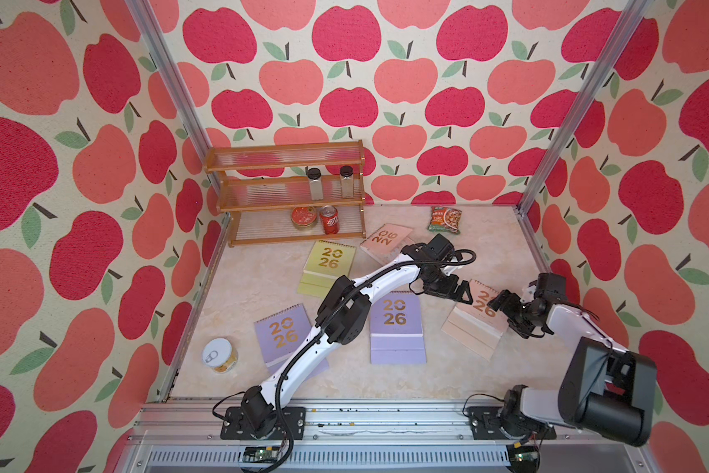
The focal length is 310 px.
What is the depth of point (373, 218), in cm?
119.4
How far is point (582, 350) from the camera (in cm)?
46.1
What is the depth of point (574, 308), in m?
0.63
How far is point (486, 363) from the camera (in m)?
0.85
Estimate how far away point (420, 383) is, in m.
0.82
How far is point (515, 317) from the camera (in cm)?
79.6
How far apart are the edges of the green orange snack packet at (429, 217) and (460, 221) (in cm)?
11.4
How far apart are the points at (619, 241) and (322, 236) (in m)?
0.88
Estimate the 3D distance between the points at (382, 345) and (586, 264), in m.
0.66
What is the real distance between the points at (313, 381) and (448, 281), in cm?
45.7
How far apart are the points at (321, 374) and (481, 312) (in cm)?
49.8
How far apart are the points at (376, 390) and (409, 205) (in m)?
0.72
